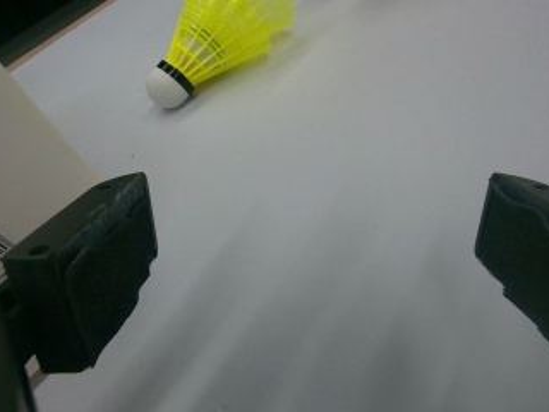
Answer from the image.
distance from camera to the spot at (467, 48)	20.8 centimeters
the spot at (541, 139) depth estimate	15.4 centimeters
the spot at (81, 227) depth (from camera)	7.3 centimeters
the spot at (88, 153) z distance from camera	24.4 centimeters
